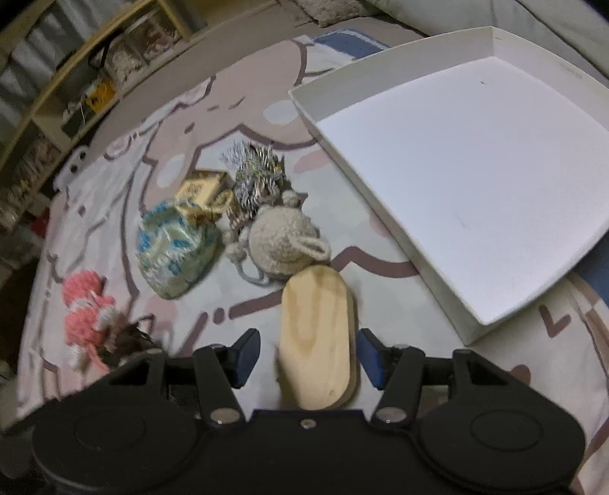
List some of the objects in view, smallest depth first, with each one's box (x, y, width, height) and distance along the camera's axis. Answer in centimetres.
- wooden oval block: [279, 265, 77, 145], 15.7 cm
- beige crocheted toy: [224, 190, 106, 96], 17.2 cm
- white box lid: [292, 28, 317, 297], 19.8 cm
- blue floral pouch: [137, 199, 83, 100], 22.6 cm
- pink crocheted doll: [63, 271, 56, 101], 22.7 cm
- silver tinsel pom-pom: [220, 142, 67, 77], 23.8 cm
- small yellow box: [175, 170, 55, 38], 26.6 cm
- clear plastic container: [105, 38, 41, 50], 71.7 cm

